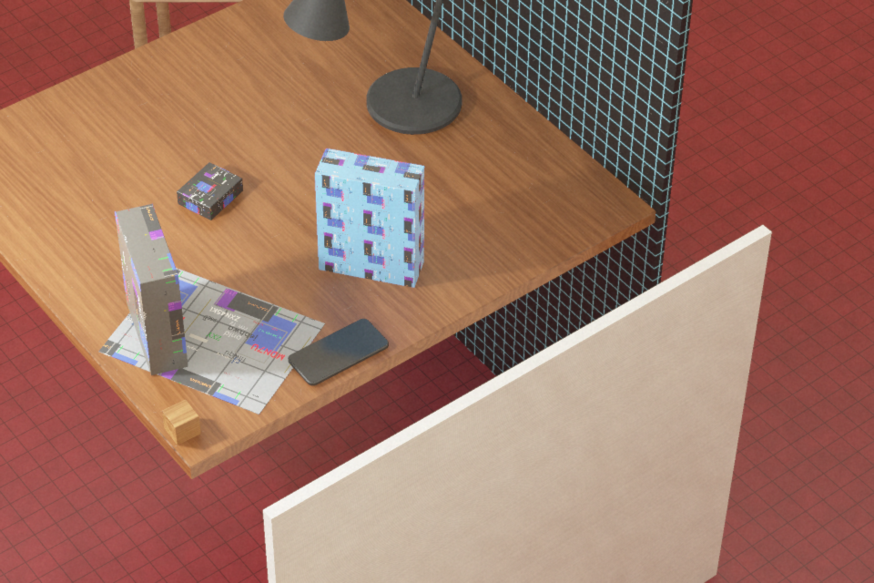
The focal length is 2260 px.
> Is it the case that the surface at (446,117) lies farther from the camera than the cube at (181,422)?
Yes
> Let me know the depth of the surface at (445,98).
390 cm.
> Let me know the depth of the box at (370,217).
Maybe 352 cm.
